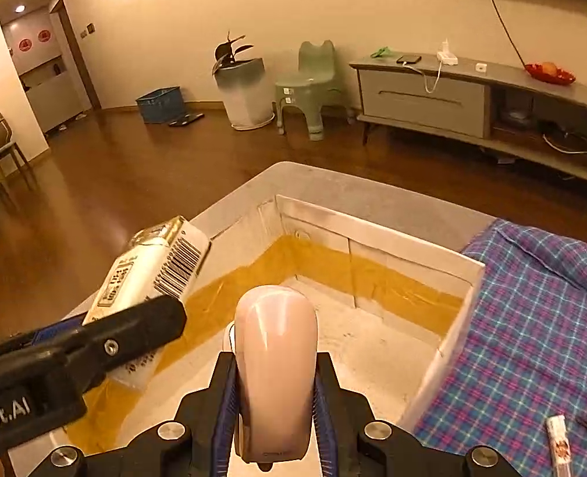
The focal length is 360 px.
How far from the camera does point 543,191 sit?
1222mm

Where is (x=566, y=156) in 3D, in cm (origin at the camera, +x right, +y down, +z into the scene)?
(105.9, -34.3, 106.3)

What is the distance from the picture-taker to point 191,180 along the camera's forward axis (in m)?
1.822

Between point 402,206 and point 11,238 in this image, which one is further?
point 11,238

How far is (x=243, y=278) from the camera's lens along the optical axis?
371 millimetres

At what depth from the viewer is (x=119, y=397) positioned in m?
0.277

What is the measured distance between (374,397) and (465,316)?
12.4 cm

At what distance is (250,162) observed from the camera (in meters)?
1.840

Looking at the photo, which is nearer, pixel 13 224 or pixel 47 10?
pixel 13 224

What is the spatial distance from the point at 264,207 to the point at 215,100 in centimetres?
272.2

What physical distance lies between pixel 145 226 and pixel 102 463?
1601mm

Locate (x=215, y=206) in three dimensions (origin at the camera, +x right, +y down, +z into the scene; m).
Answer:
(-0.136, -0.058, 0.617)

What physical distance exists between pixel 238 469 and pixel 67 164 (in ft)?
11.001

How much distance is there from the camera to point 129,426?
0.290 metres

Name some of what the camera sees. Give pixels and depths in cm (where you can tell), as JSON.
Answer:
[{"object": "low TV cabinet", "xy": [477, 100], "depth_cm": 119.6}, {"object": "green chair", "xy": [311, 85], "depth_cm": 176.1}, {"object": "small tube", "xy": [559, 458]}, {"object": "plaid cloth", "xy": [564, 341], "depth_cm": 28.4}]

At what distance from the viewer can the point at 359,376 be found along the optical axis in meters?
0.313

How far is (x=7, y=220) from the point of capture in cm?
213.5
